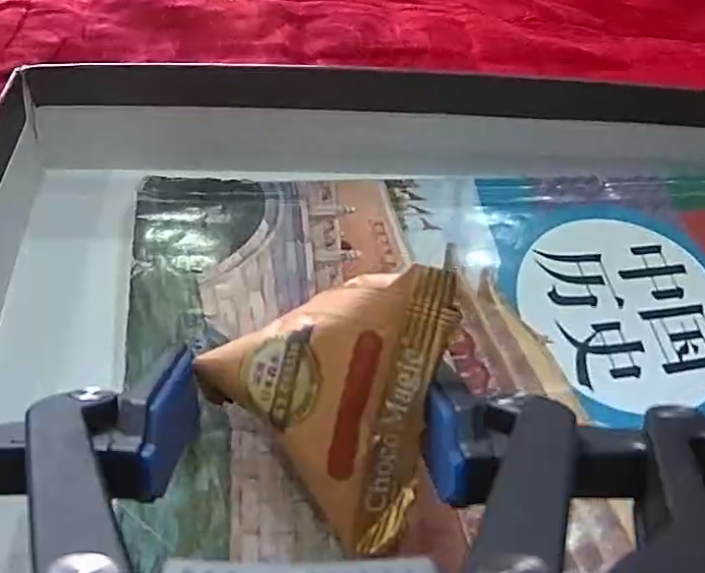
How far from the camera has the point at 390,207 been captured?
220mm

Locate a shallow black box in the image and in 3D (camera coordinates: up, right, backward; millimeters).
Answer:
(438, 83), at (62, 27, -220)

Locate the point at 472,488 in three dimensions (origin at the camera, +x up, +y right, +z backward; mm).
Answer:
(-30, 18, -104)

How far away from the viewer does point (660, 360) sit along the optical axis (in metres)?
0.194

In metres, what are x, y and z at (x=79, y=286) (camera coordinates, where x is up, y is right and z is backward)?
(-0.001, -0.075, -0.191)

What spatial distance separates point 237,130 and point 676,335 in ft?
0.479

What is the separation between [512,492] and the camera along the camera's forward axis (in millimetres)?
81

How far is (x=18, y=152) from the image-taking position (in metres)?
0.197

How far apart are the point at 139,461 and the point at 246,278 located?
3.90 inches

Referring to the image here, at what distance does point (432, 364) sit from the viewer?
0.134 meters

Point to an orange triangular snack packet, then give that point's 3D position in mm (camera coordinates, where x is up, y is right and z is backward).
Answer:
[359, 399], at (-21, 1, -137)

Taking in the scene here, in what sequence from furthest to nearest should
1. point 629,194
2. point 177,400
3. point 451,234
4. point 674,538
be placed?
point 629,194 → point 451,234 → point 177,400 → point 674,538

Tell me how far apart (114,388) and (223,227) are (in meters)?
0.059

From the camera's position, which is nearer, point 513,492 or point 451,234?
point 513,492

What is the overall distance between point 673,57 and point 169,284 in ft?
0.886

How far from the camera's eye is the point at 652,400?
185 mm

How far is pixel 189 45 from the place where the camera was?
282mm

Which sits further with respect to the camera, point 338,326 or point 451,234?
point 451,234

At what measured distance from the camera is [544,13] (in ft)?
1.093
